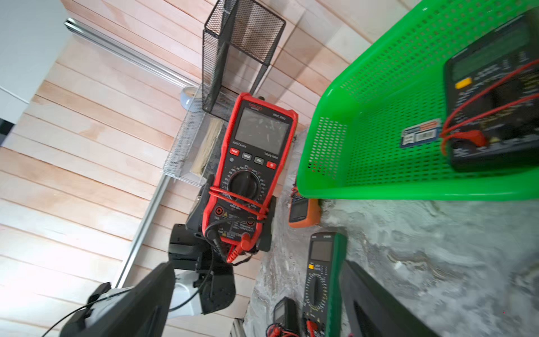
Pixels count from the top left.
gripper has to go left to reach the orange multimeter at pixel (306, 211)?
A) No B) Yes
-> A)
Relative to the gripper, where exactly is the green-edged multimeter at pixel (322, 300): left/right, above/below, ahead/behind?
A) 4 inches to the left, 10 inches down, 5 inches forward B) 4 inches to the right, 10 inches down, 5 inches forward C) 4 inches to the right, 10 inches up, 5 inches forward D) 4 inches to the left, 10 inches up, 5 inches forward
-> B)
Quick one: gripper-relative move to the red multimeter at pixel (261, 129), all three components?
A) 0 inches to the right, 1 inch down, 6 inches forward B) 0 inches to the right, 1 inch up, 6 inches forward
-> B)
If I'm looking through this camera, how far away is the orange multimeter at pixel (306, 211)?
A) 18 inches B) 7 inches C) 4 inches D) 11 inches
-> A)
